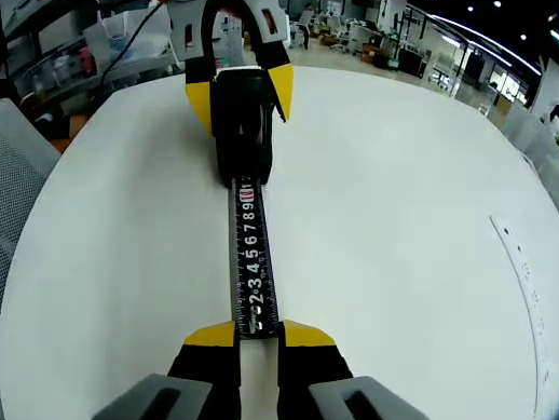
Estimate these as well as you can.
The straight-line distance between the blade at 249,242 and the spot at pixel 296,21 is 503.3 centimetres.
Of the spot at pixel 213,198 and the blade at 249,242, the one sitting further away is the spot at pixel 213,198.
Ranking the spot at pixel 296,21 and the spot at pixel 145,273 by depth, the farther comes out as the spot at pixel 296,21.
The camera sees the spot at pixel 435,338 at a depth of 11.9 centimetres.
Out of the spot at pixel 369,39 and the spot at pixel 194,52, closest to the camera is the spot at pixel 194,52.
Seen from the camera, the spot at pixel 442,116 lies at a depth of 38.9 centimetres.
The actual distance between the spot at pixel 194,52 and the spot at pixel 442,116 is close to 51.1 centimetres.
